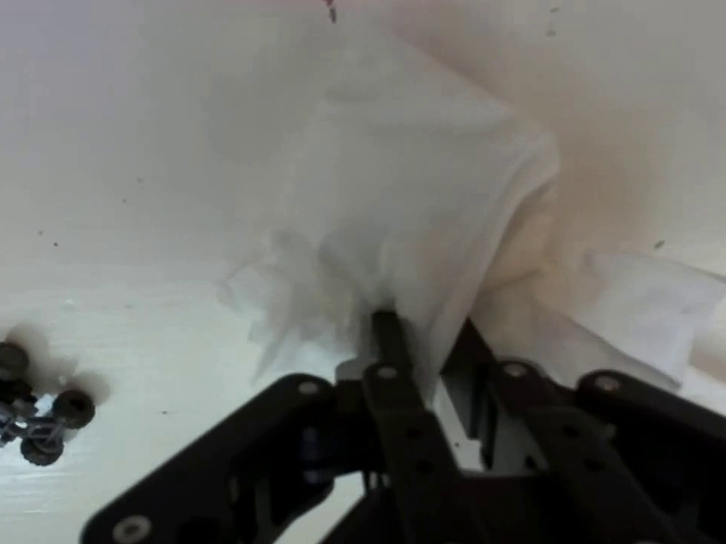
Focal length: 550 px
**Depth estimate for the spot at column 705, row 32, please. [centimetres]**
About 16.1 centimetres

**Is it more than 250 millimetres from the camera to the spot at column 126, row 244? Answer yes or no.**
No

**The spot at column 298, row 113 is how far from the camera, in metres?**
About 0.159 metres

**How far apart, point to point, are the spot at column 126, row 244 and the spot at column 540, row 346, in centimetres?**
About 12.9 centimetres

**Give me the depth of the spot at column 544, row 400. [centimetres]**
About 11.9 centimetres

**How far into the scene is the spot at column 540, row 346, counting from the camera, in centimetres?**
About 16.7 centimetres

